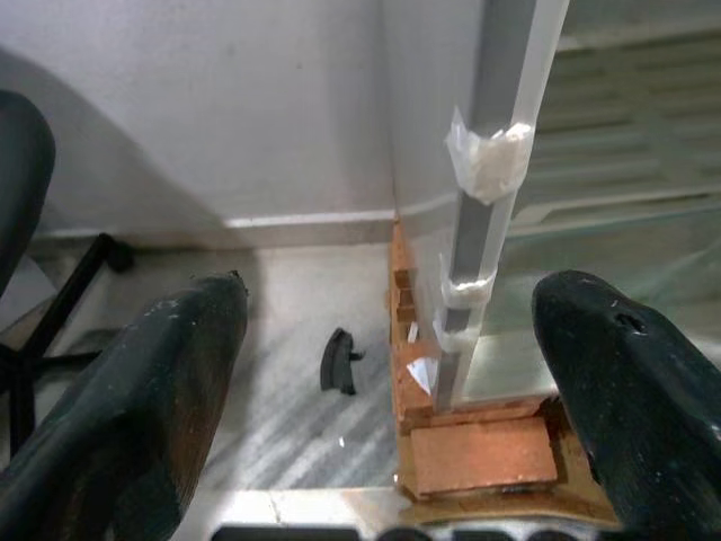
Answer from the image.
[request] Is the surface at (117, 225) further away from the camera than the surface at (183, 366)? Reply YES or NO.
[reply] YES
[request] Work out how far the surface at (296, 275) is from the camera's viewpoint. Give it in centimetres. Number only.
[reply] 94.8
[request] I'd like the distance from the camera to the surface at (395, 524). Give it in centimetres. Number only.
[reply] 70.4
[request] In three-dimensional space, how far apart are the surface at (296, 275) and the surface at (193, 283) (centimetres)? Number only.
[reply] 86.9
